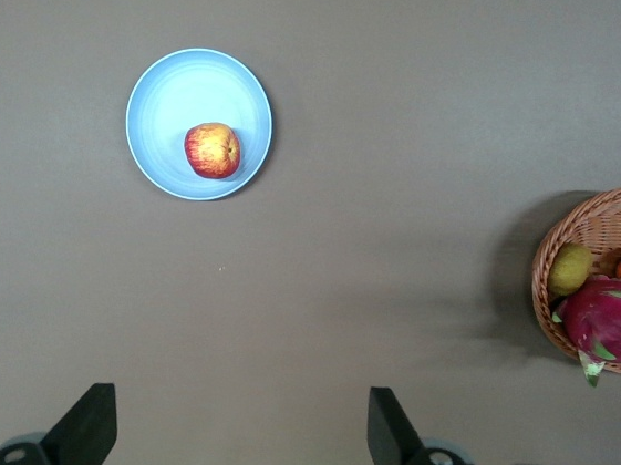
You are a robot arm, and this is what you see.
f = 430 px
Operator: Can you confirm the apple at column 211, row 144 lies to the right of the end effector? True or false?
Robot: False.
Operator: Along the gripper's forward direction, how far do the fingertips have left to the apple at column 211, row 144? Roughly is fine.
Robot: Something like 15 inches.
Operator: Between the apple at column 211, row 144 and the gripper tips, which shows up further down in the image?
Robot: The gripper tips are further down in the image.
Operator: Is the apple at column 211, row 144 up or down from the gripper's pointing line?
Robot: The gripper should go up.
